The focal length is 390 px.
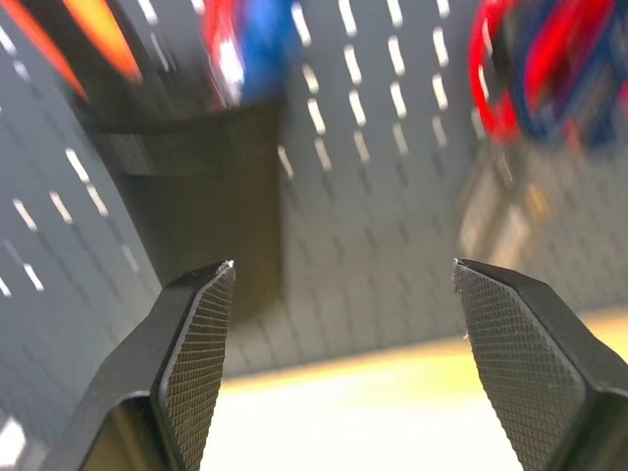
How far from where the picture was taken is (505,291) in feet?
0.261

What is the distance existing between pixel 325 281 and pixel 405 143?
116mm

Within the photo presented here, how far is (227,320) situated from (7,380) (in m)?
0.317

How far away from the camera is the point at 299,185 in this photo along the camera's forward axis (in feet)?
0.755

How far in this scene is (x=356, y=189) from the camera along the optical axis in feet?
0.771

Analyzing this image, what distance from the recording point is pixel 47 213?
0.215 meters

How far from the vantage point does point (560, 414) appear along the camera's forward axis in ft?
0.206

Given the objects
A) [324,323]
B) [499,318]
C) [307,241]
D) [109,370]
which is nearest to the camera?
[109,370]

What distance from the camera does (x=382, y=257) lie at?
27.3 cm

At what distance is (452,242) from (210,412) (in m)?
0.224

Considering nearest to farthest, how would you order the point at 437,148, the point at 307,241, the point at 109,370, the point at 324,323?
the point at 109,370
the point at 437,148
the point at 307,241
the point at 324,323

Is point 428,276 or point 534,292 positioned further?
point 428,276

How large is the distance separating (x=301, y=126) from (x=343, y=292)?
0.447ft

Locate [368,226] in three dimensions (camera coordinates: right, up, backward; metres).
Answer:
(0.035, 0.007, -0.253)

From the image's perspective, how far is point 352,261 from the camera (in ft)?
0.894

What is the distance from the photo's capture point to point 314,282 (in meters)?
0.283

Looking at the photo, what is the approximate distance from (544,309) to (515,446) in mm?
29

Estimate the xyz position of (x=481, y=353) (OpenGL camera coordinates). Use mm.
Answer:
(40, -28, -92)

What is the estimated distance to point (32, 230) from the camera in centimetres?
22.1

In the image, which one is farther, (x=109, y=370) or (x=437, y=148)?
(x=437, y=148)

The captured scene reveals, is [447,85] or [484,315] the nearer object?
[484,315]

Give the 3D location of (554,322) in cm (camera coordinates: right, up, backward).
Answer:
(4.3, -1.5, -6.8)

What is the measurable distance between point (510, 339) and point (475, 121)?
0.167 metres
